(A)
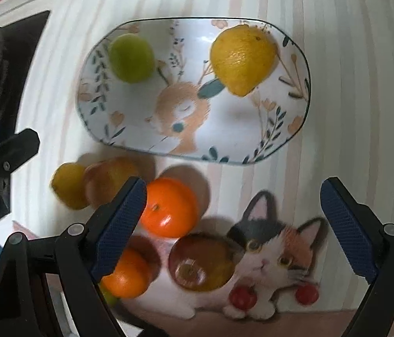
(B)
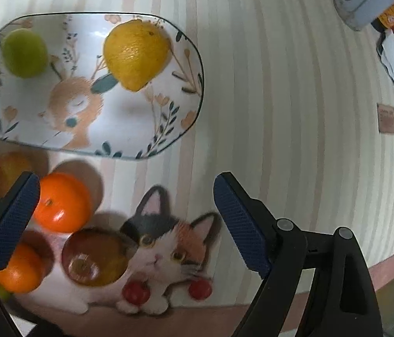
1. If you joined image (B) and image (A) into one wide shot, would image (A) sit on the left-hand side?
Yes.
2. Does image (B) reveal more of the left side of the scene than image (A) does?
No.
